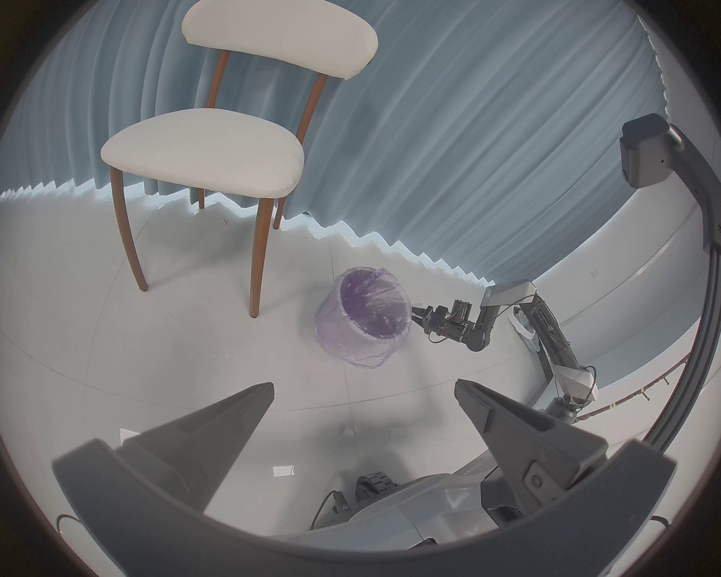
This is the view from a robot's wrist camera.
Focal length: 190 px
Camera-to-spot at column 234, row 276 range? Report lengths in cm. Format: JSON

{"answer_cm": 62.3}

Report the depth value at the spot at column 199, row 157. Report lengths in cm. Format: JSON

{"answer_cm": 20.9}

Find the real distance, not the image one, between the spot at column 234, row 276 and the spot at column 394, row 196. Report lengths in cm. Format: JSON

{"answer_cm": 74.7}

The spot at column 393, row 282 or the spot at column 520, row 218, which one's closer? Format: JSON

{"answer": "spot at column 393, row 282"}

